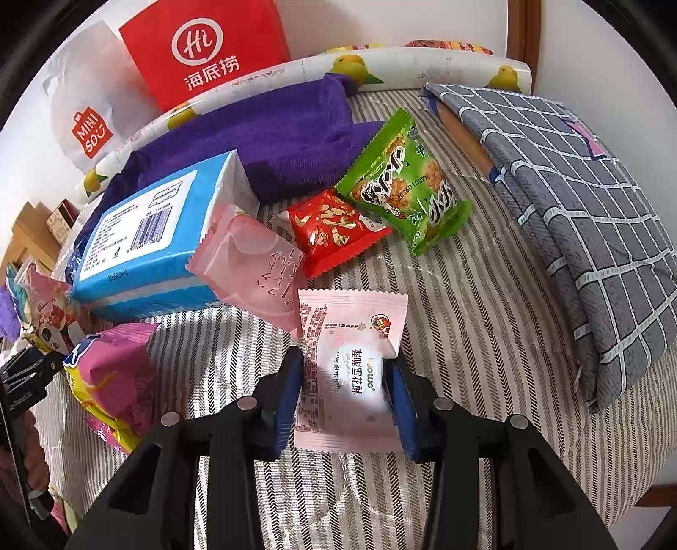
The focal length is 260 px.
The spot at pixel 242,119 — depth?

28.0cm or so.

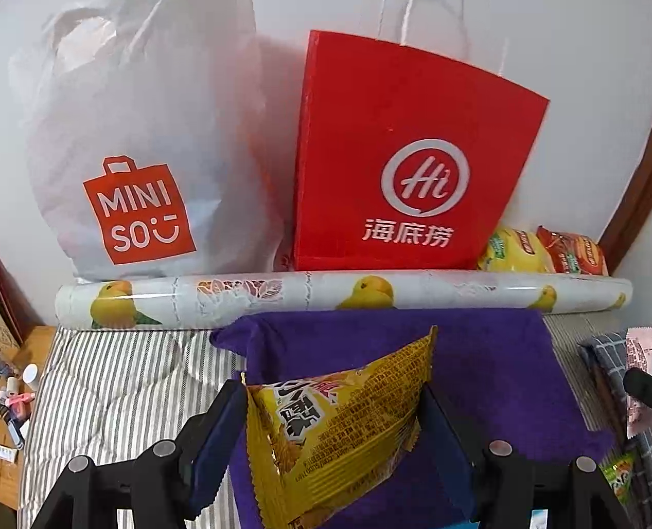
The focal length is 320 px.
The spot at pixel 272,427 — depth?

9.8cm or so.

